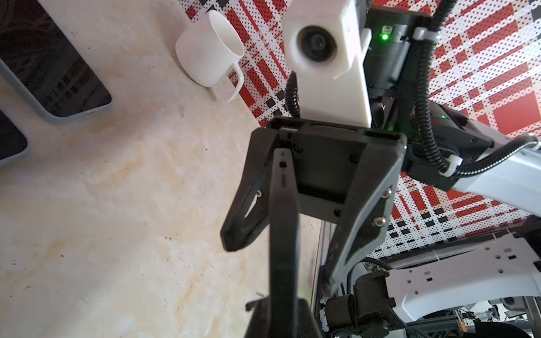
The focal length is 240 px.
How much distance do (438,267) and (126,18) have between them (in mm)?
582

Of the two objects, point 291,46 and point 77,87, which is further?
point 77,87

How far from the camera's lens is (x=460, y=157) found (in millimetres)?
212

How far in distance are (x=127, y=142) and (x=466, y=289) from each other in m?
0.478

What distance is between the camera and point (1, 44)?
0.746 ft

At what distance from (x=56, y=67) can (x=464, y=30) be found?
633 mm

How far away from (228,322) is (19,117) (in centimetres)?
28.8

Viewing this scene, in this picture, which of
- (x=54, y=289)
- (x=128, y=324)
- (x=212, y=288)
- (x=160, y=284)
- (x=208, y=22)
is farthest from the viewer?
(x=208, y=22)

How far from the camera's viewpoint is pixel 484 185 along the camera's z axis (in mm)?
235

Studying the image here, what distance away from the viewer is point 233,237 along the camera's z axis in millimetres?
135

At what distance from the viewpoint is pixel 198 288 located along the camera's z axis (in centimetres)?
29.1

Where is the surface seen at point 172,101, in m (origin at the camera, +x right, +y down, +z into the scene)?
(-0.148, -0.096, 0.382)

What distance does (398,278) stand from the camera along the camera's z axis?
1.256 ft

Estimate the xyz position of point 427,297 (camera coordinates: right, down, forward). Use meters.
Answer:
(0.232, 0.176, 0.341)

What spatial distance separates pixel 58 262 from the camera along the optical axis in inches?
8.00

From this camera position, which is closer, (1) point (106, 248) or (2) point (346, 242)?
(2) point (346, 242)

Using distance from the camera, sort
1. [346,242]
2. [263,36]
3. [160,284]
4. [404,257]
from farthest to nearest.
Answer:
[404,257] → [263,36] → [160,284] → [346,242]

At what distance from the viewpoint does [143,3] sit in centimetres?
41.8

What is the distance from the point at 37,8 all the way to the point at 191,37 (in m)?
0.185

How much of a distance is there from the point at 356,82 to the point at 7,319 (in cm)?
27.0

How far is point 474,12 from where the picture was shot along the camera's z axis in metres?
0.435

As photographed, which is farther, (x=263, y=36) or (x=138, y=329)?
(x=263, y=36)

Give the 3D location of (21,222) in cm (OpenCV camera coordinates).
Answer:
(-19.2, 3.9, 19.7)
